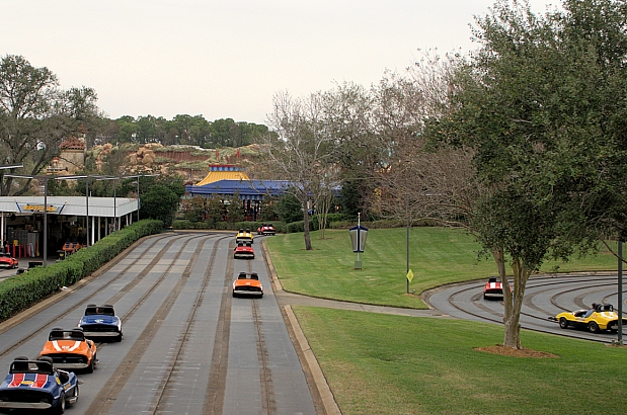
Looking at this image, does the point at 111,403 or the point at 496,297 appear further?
the point at 496,297

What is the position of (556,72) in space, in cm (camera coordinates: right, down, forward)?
(497, -279, 1732)

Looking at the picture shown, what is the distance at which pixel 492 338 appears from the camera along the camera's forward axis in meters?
39.4

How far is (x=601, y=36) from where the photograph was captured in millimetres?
18274

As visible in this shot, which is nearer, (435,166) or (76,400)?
(76,400)

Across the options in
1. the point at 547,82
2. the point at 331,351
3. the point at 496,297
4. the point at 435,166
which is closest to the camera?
the point at 547,82

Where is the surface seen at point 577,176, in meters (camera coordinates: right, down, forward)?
(4.96, -0.59, 15.94)

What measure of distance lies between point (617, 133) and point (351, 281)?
4588 cm

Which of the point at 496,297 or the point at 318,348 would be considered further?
the point at 496,297

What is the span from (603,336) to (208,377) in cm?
2756

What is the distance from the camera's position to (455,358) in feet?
99.2

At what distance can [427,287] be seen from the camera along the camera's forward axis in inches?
2442

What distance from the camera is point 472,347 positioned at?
34623 mm

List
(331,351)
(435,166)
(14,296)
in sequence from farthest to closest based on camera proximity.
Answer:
(435,166) → (14,296) → (331,351)

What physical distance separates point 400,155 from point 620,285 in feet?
128

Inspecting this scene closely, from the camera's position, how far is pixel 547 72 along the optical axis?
17608mm

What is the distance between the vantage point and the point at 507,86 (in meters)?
17.8

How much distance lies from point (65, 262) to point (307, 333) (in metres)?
23.2

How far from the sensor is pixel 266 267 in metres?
68.6

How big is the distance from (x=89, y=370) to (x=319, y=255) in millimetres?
53273

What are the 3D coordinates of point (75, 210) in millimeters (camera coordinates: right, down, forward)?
(-22811, 257, 76559)

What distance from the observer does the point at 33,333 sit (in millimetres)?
33162

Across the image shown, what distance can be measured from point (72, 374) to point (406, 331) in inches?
803
